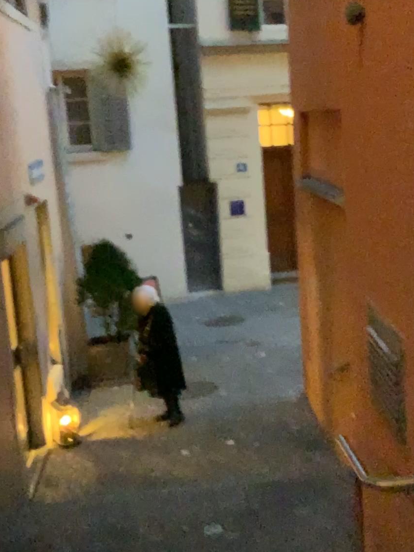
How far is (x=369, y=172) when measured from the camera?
2500 millimetres

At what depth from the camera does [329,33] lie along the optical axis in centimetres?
302

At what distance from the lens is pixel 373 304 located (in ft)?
8.59

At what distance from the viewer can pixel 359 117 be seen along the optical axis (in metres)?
2.54

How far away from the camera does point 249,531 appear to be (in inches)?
166

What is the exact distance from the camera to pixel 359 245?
275 cm

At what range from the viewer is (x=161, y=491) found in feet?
15.8

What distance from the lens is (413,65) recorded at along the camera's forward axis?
2.02 m

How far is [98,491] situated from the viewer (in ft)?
16.1
